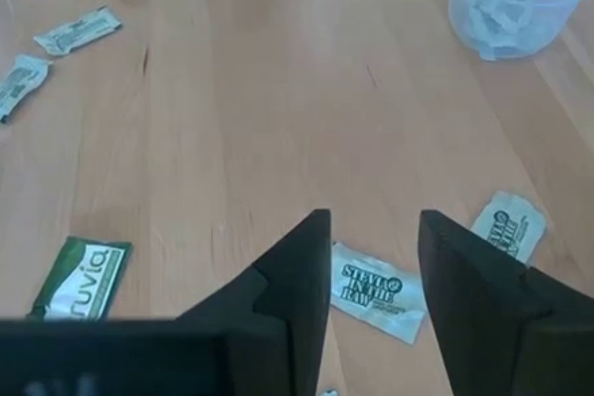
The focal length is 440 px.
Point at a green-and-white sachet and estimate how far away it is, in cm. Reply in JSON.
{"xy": [99, 23], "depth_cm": 36.1}
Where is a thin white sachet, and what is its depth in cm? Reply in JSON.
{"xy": [376, 290], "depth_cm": 23.7}
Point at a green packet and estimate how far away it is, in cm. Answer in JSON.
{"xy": [82, 284], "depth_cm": 24.0}
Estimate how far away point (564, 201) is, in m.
0.265
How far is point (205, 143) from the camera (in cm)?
29.4
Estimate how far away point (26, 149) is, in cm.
29.4
